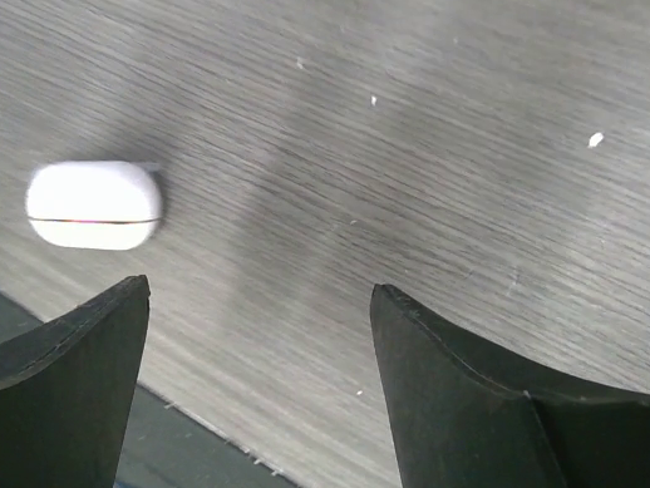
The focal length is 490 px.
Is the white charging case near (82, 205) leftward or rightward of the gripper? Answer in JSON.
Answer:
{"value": "left"}
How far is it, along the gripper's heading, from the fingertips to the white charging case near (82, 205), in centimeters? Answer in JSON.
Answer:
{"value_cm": 7.2}
